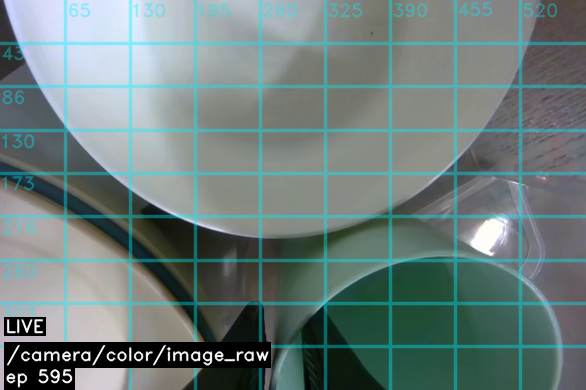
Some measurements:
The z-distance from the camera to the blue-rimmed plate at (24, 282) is 14.0 cm.
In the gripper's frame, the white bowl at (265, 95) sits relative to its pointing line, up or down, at 4.7 cm up.
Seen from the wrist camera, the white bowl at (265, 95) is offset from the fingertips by 0.7 cm left.
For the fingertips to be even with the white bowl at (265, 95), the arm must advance 6.1 cm.
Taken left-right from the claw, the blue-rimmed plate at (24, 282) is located 10.4 cm left.
